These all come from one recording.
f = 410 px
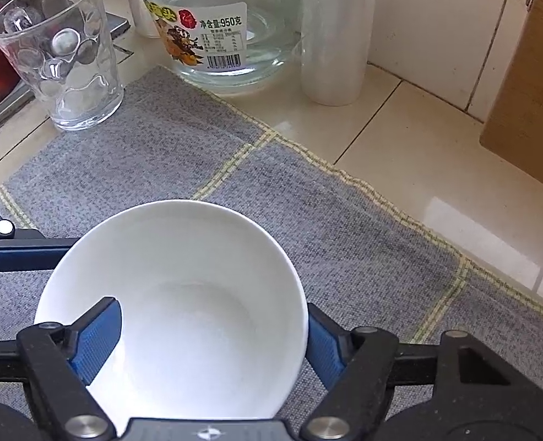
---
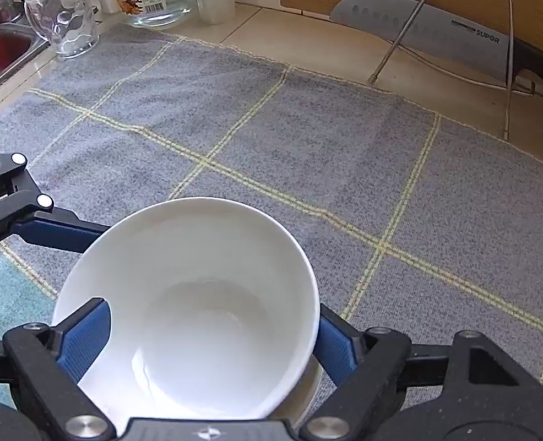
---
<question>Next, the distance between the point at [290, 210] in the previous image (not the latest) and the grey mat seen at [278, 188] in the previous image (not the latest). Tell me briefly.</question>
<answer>approx 0.6 inches</answer>
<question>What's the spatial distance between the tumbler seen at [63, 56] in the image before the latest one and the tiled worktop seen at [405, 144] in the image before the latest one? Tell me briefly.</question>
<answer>Looks like 9.1 inches.</answer>
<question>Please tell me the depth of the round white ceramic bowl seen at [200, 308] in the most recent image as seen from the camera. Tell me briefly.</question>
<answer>Estimated at 6.6 inches.</answer>
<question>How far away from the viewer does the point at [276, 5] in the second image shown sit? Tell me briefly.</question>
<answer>19.0 inches, roughly.</answer>
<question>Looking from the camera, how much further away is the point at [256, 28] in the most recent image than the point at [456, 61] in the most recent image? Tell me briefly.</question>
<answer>Roughly 4.8 inches farther from the camera.</answer>
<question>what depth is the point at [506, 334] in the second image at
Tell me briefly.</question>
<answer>About 9.4 inches.</answer>
